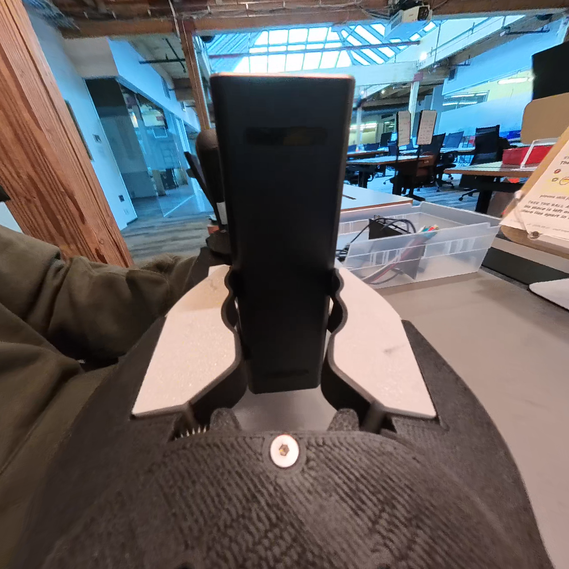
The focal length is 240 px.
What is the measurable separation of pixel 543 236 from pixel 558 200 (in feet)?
0.176

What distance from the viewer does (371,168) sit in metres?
3.386

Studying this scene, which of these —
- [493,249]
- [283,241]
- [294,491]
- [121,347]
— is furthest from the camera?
[493,249]

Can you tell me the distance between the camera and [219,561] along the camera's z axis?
3.7cm

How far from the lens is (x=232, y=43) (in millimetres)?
4903

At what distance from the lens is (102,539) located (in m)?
0.039

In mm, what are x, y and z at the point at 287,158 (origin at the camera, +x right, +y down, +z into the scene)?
(1, -47, 89)

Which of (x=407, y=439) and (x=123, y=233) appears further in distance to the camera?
(x=123, y=233)

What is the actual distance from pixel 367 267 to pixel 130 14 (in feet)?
19.155

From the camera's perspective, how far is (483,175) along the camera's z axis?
1803mm

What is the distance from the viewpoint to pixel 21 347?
0.240 metres

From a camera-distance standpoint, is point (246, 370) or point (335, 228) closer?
point (335, 228)

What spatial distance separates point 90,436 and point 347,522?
5.8 cm

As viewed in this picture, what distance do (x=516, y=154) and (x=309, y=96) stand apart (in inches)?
99.29

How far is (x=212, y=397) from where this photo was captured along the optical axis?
0.066 m

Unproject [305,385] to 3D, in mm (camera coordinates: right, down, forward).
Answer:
(13, 63, 149)

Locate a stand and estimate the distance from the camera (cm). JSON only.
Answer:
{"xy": [542, 197], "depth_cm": 33.7}

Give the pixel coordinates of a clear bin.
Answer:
(461, 246)

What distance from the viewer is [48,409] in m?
0.226
